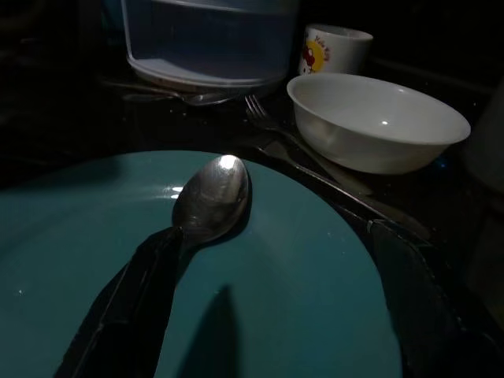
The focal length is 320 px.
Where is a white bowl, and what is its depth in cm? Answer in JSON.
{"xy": [379, 120], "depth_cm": 31.9}
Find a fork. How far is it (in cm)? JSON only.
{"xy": [264, 118], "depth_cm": 32.2}
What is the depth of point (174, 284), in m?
0.094
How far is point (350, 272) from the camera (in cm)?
14.0
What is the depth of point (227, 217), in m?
0.165
